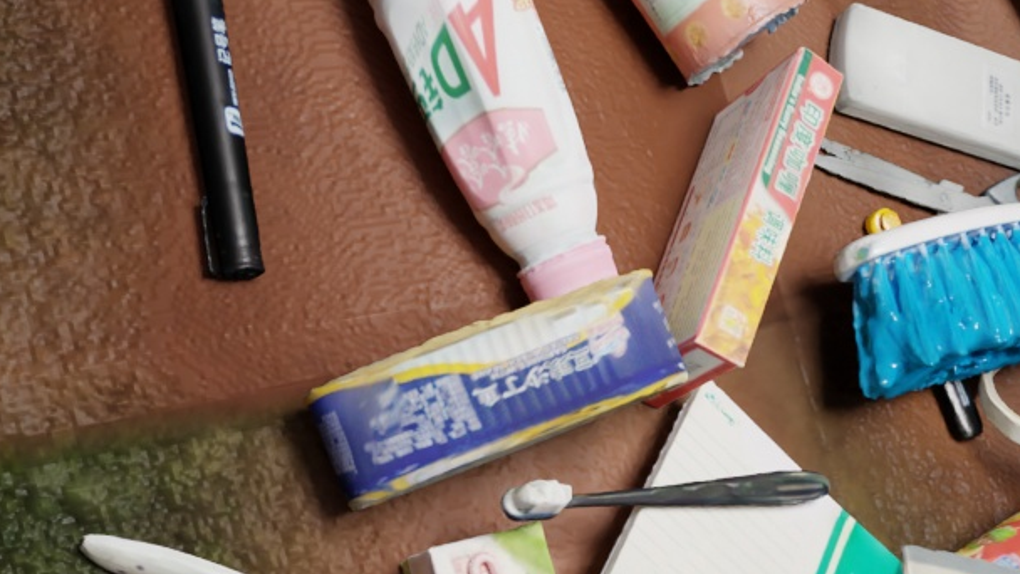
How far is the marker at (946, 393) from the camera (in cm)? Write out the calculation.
Edge pixels: (875, 209), (970, 440)
Actual span across the view ~ 12.5 cm
Span in pixels = sqrt((970 - 875)**2 + (440 - 209)**2) = 250 px
Focal length ~ 1540 px
Depth = focal length * actual span / span in pixels = 1540 * 12.5 / 250 = 77.0 cm
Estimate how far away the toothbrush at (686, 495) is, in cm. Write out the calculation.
Edge pixels: (501, 503), (830, 485)
Actual span across the view ~ 13.7 cm
Span in pixels = sqrt((830 - 501)**2 + (503 - 485)**2) = 329 px
Depth = focal length * actual span / span in pixels = 1540 * 13.7 / 329 = 64.1 cm
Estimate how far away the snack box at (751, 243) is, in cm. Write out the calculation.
Edge pixels: (799, 48), (674, 400)
Actual span across the view ~ 16.7 cm
Span in pixels = sqrt((799 - 674)**2 + (400 - 48)**2) = 374 px
Depth = focal length * actual span / span in pixels = 1540 * 16.7 / 374 = 68.8 cm
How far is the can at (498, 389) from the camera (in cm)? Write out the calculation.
Edge pixels: (328, 455), (668, 321)
Actual span across the view ~ 14.6 cm
Span in pixels = sqrt((668 - 328)**2 + (455 - 321)**2) = 365 px
Depth = focal length * actual span / span in pixels = 1540 * 14.6 / 365 = 61.6 cm
